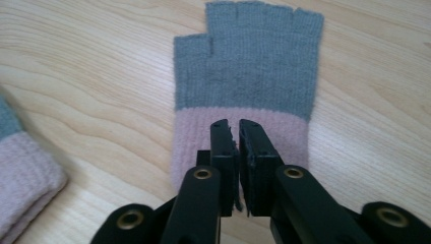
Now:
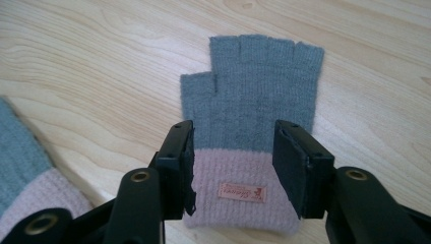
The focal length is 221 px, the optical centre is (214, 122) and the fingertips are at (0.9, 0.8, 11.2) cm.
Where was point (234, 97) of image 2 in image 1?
[231, 56]
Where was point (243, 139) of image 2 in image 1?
[241, 97]
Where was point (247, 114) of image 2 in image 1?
[246, 72]
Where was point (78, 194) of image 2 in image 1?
[50, 159]
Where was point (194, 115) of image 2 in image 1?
[188, 75]
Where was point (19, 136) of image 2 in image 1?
out of view
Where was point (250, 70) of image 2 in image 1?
[248, 33]
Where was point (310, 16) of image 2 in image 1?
out of view
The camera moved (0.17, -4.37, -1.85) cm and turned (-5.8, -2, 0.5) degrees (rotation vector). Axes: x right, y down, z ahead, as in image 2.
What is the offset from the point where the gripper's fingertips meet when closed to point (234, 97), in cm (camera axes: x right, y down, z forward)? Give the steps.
Same point in image 1: (231, 56)
Lens distortion: small
With the camera's turn undone = (231, 56) rotated by (5.8, 2, -0.5) degrees = (239, 30)
Disparity in y = 30 - 97 = -67 px
Pixels from centre = 30 - 122 = -92 px
Depth = (focal length × move down - pixels from centre × move ahead) / disparity = (221 × (-4.37) - (-92) × (-1.85)) / (-67) = (-965.77 - 170.2) / (-67) = -1135.97 / (-67) = 17.0 cm
Right of the camera = (x - centre x) × depth / focal length = (234 - 214) × 17.0 / 221 = 1.5 cm
Down from the camera = (y - centre y) × depth / focal length = (97 - 122) × 17.0 / 221 = -1.9 cm
Offset = (right, down, depth) - fingertips = (1.5, -1.9, 17.0) - (0.9, 0.8, 11.2) = (0.6, -2.7, 5.8) cm
Between the fingers? no
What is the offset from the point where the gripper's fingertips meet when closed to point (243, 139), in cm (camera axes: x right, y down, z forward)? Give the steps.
Same point in image 1: (241, 97)
Lens distortion: small
With the camera's turn undone = (241, 97) rotated by (5.8, 2, -0.5) degrees = (249, 74)
Disparity in y = 74 - 139 = -65 px
Pixels from centre = 74 - 122 = -48 px
Depth = (focal length × move down - pixels from centre × move ahead) / disparity = (221 × (-4.37) - (-48) × (-1.85)) / (-65) = (-965.77 - 88.8) / (-65) = -1054.57 / (-65) = 16.2 cm
Right of the camera = (x - centre x) × depth / focal length = (243 - 214) × 16.2 / 221 = 2.1 cm
Down from the camera = (y - centre y) × depth / focal length = (139 - 122) × 16.2 / 221 = 1.2 cm
Offset = (right, down, depth) - fingertips = (2.1, 1.2, 16.2) - (0.9, 0.8, 11.2) = (1.2, 0.4, 5.0) cm
Between the fingers? no
